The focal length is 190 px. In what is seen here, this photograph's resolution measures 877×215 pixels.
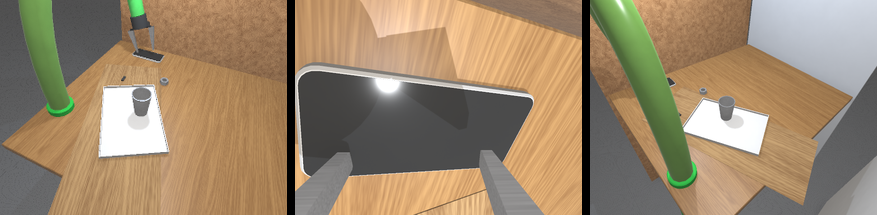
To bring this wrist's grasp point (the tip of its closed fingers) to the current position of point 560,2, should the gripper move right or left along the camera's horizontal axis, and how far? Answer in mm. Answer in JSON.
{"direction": "right", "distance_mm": 171}

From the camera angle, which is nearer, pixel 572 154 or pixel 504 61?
pixel 504 61

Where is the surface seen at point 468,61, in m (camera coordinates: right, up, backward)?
(0.018, 0.028, -0.118)

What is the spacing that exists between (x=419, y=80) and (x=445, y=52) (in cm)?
2.3

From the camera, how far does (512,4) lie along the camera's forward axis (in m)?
0.389

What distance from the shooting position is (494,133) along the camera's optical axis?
0.482 feet

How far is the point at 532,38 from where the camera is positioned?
12.4cm

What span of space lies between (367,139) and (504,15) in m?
0.108

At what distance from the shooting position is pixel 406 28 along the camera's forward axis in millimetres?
98

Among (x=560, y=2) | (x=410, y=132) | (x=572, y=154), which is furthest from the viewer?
(x=560, y=2)

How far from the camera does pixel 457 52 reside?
11.3 cm

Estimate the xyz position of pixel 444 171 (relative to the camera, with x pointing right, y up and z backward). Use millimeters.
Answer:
(5, -54, -164)

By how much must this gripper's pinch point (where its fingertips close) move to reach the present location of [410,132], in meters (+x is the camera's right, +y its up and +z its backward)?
(-0.005, 0.013, -0.011)

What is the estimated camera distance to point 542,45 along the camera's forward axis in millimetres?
130

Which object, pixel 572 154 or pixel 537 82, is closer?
pixel 537 82

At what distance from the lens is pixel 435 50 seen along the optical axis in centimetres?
10.8

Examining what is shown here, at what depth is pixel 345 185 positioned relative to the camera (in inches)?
5.41

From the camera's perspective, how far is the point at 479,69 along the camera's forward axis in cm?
12.4

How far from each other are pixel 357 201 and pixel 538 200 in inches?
8.92

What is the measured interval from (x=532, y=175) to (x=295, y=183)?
21.8 centimetres

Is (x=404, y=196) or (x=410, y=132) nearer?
(x=410, y=132)

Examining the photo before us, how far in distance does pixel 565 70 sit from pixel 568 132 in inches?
3.05

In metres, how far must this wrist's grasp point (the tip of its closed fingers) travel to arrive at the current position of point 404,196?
0.072

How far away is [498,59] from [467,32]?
0.029 m

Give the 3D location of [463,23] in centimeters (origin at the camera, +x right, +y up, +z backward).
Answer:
(1.3, 4.6, -10.6)

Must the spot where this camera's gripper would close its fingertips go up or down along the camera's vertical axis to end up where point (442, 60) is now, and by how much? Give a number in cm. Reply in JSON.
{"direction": "up", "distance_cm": 5.7}

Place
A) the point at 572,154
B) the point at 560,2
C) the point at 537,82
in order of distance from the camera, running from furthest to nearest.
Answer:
1. the point at 560,2
2. the point at 572,154
3. the point at 537,82
